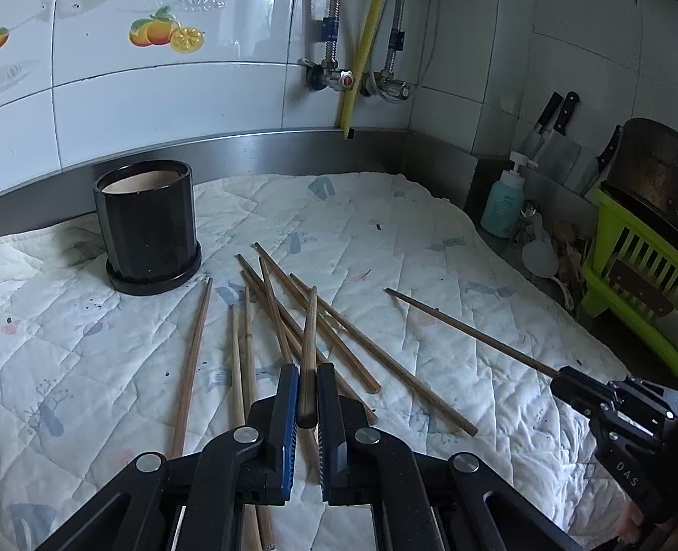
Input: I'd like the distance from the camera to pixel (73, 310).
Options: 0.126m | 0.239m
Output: 0.239m
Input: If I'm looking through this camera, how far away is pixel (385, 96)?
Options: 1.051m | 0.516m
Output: 0.516m
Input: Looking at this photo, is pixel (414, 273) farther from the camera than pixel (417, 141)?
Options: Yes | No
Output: No
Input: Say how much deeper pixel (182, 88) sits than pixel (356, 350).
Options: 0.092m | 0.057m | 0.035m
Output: 0.057m
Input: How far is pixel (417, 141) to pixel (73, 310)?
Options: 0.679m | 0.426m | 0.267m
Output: 0.679m
